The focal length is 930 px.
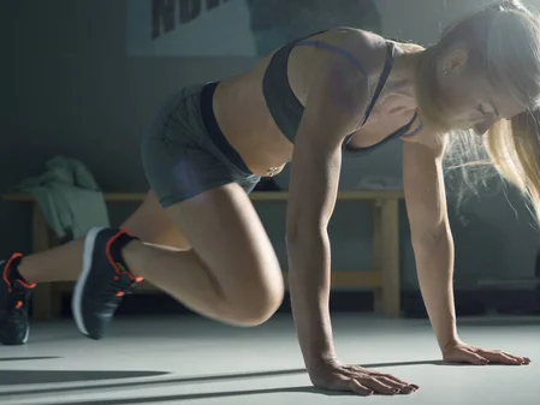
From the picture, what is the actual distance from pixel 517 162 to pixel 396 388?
574 millimetres

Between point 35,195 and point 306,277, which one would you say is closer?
point 306,277

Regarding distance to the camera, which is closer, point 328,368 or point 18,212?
point 328,368

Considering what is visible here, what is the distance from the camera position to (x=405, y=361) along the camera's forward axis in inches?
91.2

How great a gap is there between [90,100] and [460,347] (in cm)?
311

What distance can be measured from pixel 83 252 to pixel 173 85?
254 cm

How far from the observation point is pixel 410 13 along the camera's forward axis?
4819 millimetres

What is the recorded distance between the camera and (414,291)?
4.17m

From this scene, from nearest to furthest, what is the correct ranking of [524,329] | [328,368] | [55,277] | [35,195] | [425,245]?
[328,368]
[425,245]
[55,277]
[524,329]
[35,195]

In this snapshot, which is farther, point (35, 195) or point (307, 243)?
point (35, 195)

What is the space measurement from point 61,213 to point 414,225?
2331mm

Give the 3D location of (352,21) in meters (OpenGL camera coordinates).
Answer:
(0.42, 0.92, -4.74)

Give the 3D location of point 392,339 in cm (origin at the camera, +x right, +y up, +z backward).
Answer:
(40, -44, -300)

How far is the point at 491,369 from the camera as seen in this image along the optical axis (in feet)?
6.67

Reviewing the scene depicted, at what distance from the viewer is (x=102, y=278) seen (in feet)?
7.46

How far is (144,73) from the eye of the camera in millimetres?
4807

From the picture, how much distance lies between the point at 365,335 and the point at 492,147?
1.40m

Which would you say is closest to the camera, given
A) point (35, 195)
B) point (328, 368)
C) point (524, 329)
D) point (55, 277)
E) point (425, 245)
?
point (328, 368)

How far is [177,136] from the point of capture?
214 centimetres

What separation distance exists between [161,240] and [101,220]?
5.94 ft

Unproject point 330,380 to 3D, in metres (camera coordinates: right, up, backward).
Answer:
(0.11, -0.32, -1.65)

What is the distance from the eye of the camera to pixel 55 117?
480cm

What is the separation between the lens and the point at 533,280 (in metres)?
3.83
